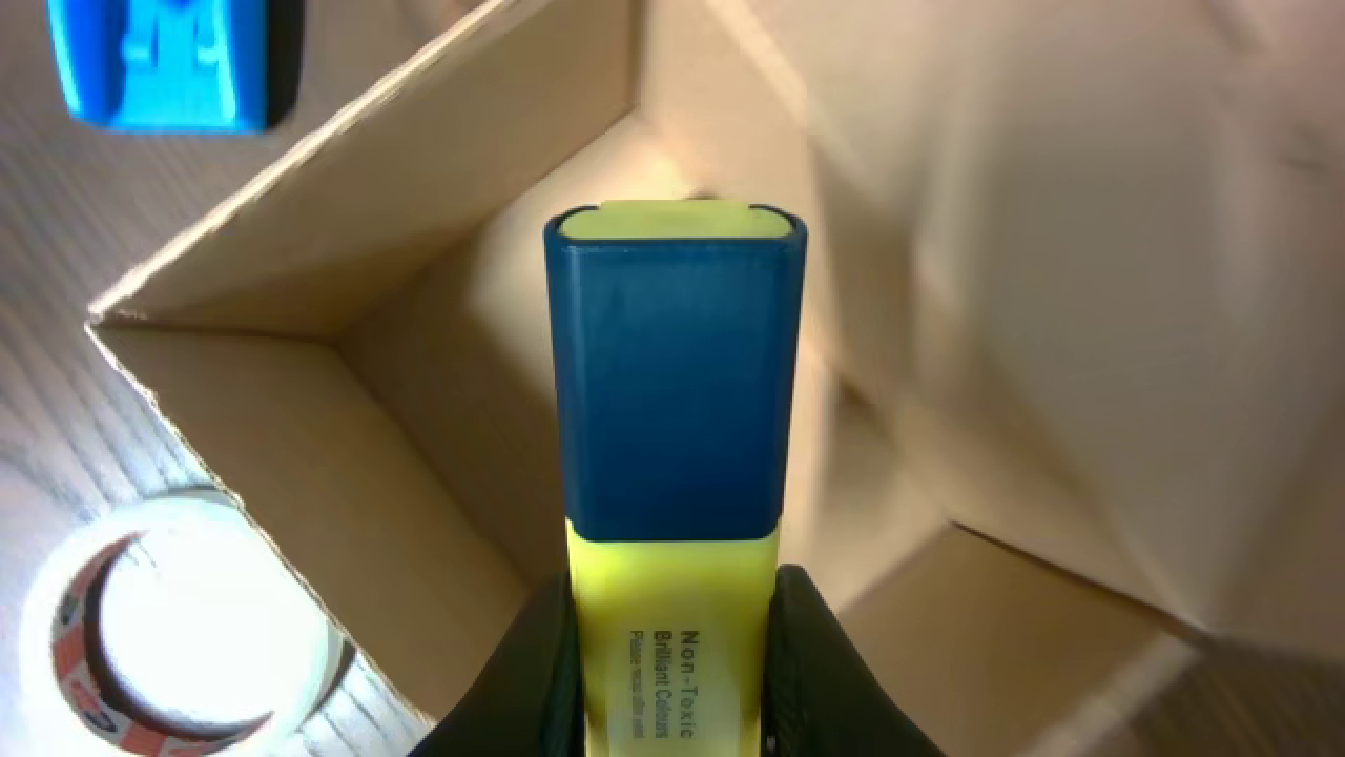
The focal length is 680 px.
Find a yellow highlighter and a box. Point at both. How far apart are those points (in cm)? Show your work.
Yellow highlighter: at (675, 274), depth ≈ 6.2 cm
Box: at (1066, 480), depth ≈ 15.2 cm
Offset across the image ≈ 9.5 cm
Depth offset = 15.2 - 6.2 = 9.0 cm
Total distance = sqrt(offset across the image^2 + depth offset^2) = sqrt(9.5^2 + 9.0^2) = 13.1 cm
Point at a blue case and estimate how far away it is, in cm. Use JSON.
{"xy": [160, 59], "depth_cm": 21.2}
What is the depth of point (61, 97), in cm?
22.2
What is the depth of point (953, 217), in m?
0.144
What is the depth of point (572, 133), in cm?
21.0
